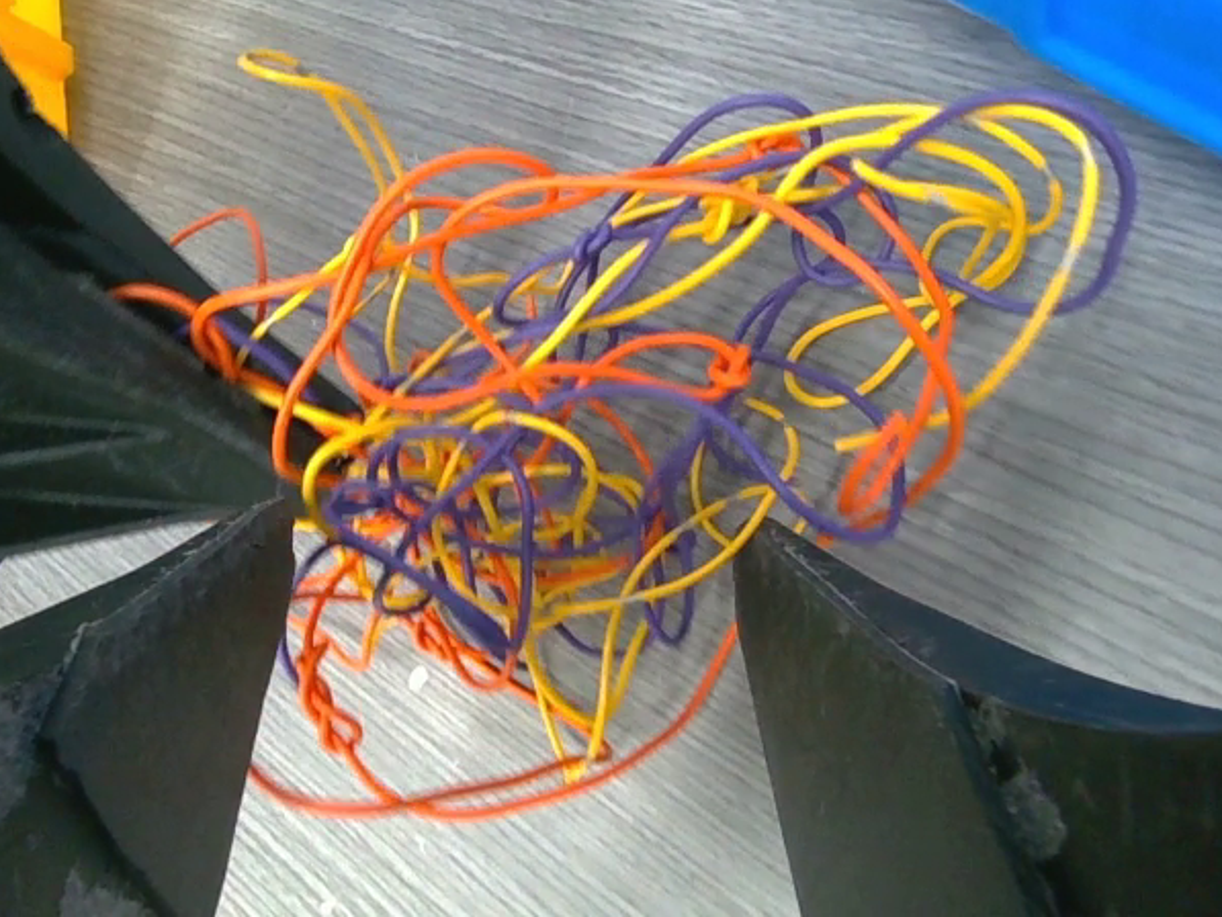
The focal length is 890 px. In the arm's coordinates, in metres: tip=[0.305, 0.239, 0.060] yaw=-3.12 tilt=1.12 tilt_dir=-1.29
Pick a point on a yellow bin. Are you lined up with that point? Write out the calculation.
Yellow bin: pixel (35, 46)
Going straight down, the gripper lands at: (545, 533)
Gap right in the picture: about -0.189 m
Gap up in the picture: about 0.161 m
Picture right, in the arm's axes = (cos(yaw), sin(yaw)) = (cos(-3.12), sin(-3.12)) = (-1.000, -0.022)
Picture up, in the arm's axes = (-sin(yaw), cos(yaw)) = (0.022, -1.000)
Move = gap right * picture right + gap up * picture up = -0.189 * (-1.000, -0.022) + 0.161 * (0.022, -1.000) = (0.193, -0.157) m
New position = tip + move = (0.305, 0.239) + (0.193, -0.157) = (0.498, 0.082) m
Length of the move = sqrt(0.193^2 + (-0.157)^2) = 0.249 m
Lined up (within 0.02 m)? 0.249 >= 0.02, so no
